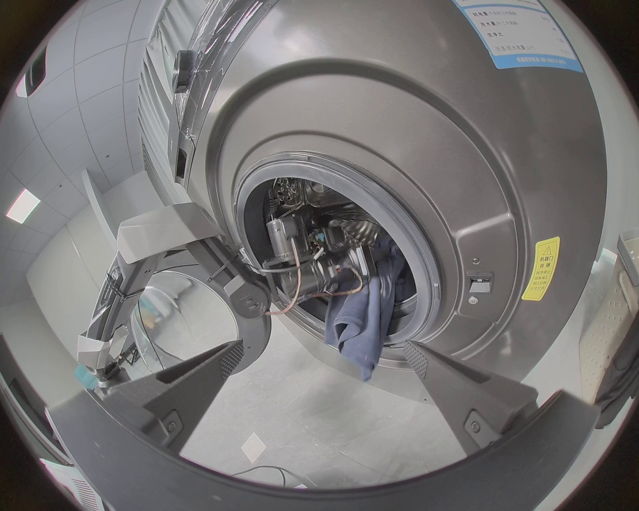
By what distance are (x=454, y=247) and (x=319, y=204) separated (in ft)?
1.57

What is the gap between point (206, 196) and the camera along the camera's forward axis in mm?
281

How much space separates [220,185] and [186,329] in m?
0.38

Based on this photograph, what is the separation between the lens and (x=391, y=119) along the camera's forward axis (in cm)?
8.1

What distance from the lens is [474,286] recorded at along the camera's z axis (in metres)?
0.11

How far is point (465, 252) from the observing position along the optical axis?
0.10 metres

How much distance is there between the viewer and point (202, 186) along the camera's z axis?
0.874 ft

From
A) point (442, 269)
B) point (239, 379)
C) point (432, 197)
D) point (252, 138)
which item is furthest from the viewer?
point (239, 379)

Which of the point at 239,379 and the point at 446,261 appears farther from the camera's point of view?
the point at 239,379

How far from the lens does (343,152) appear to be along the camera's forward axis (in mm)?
114

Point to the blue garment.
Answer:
(358,320)

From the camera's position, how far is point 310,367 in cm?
61.0

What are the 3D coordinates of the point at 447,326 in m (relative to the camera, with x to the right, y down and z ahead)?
(0.136, 0.077, 0.151)

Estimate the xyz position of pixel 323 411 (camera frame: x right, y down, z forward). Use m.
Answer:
(0.010, 0.506, 0.437)

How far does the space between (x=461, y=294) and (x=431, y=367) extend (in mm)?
91

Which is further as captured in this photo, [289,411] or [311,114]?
[289,411]

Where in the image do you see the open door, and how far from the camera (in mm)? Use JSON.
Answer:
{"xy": [179, 320], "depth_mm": 344}

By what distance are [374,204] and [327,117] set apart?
0.07m

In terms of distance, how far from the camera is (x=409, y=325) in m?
0.18
